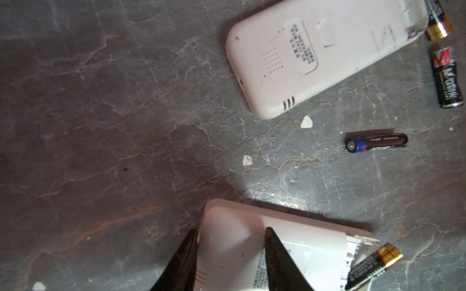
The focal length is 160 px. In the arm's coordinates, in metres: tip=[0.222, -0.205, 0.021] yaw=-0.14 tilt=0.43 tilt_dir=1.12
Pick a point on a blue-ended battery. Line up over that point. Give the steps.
Blue-ended battery: pixel (358, 144)
Where the gripper would land: (229, 238)
Gap right in the picture ≈ 0.089 m
Gap up in the picture ≈ 0.049 m
Picture right, in the arm's axes = (cos(yaw), sin(yaw)) = (cos(-0.14), sin(-0.14)) = (0.990, -0.140)
Picture up, in the arm's axes = (-sin(yaw), cos(yaw)) = (0.140, 0.990)
Move = gap right · picture right + gap up · picture up = 0.089 · (0.990, -0.140) + 0.049 · (0.140, 0.990) = (0.095, 0.036) m
Goal = tip + move = (0.222, -0.205) + (0.095, 0.036) = (0.317, -0.169) m
Length of the move = √(0.095² + 0.036²) = 0.102 m
Lined up before the move (within 0.02 m)? 0.102 ≥ 0.02, so no
